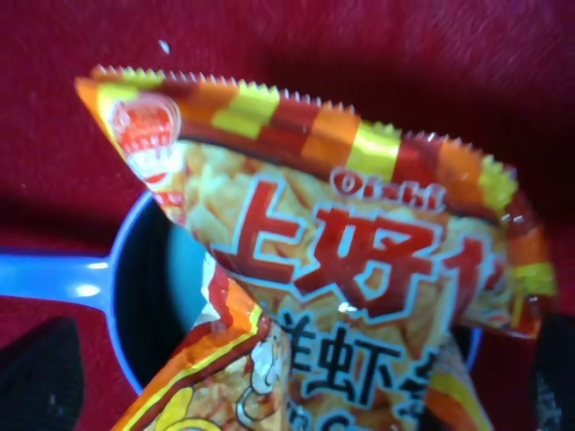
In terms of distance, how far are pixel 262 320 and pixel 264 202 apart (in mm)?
70

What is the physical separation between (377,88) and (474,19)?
0.044 metres

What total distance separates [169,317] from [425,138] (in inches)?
6.23

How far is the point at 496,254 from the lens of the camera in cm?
12.4

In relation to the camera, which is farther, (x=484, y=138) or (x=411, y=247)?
(x=484, y=138)

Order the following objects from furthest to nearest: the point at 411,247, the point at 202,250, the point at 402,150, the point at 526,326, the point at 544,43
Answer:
the point at 202,250
the point at 544,43
the point at 526,326
the point at 402,150
the point at 411,247

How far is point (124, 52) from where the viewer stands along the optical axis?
222mm

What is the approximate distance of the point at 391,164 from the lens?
0.133 meters

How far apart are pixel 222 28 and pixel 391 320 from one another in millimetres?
151

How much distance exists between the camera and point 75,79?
0.226 metres

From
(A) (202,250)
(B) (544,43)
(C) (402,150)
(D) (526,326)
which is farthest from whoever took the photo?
(A) (202,250)

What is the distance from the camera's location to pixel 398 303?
0.362ft

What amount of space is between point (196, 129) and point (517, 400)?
0.701 ft

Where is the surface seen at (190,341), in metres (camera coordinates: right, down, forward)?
(-0.039, 0.046, 0.207)

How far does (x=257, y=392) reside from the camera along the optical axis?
6.42 inches

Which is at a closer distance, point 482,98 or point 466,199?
point 466,199

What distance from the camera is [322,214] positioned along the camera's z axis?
0.390 feet

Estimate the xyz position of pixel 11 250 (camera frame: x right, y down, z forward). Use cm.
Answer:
(-10.7, 1.2, 21.0)

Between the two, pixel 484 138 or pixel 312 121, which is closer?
pixel 312 121

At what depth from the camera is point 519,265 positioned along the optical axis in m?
0.149

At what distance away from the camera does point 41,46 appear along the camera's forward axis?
0.223 metres

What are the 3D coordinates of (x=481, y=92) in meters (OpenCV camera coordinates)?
(0.075, -0.051, 0.218)

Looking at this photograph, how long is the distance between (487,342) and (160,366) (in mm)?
148
